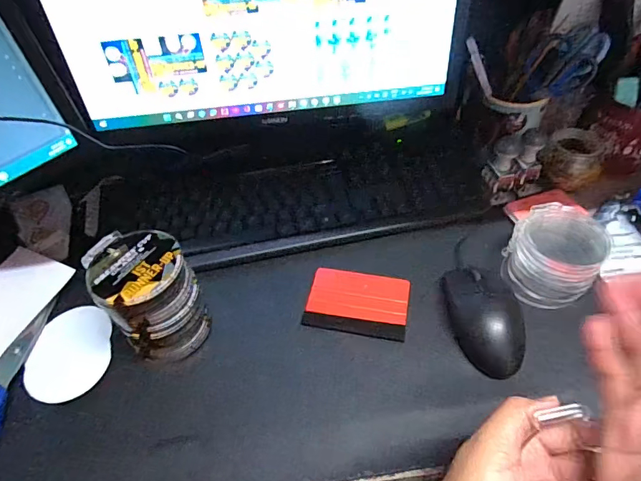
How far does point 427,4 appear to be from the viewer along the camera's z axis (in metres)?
0.46

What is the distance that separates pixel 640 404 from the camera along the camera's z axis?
236mm

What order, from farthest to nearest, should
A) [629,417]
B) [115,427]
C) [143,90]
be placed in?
[143,90] → [115,427] → [629,417]

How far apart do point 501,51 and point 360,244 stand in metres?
0.30

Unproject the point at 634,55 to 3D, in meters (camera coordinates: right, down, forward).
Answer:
(0.359, -0.211, 0.494)

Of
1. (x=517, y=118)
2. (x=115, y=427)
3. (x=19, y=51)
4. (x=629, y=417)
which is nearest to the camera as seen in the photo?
(x=629, y=417)

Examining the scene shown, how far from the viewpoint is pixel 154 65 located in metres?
0.47

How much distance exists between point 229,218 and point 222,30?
0.20 meters

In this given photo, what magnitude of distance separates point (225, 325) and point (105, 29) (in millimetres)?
328

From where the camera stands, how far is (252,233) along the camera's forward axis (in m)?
0.49

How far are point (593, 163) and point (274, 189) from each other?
382 millimetres

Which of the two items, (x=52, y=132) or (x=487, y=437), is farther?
(x=52, y=132)

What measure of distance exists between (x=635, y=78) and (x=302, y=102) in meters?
0.38

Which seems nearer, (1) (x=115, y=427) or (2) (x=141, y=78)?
(1) (x=115, y=427)

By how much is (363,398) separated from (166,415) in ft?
0.58

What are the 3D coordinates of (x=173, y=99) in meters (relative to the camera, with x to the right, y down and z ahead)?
(-0.167, -0.161, 0.489)

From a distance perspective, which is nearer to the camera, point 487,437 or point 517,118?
point 487,437

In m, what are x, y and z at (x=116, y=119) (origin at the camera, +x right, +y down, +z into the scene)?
(-0.242, -0.143, 0.508)

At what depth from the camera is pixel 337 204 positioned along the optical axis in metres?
0.51

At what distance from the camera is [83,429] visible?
374 millimetres

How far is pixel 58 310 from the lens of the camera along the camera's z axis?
0.46 m

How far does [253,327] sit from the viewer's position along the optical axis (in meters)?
0.43

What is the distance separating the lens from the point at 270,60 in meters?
0.48
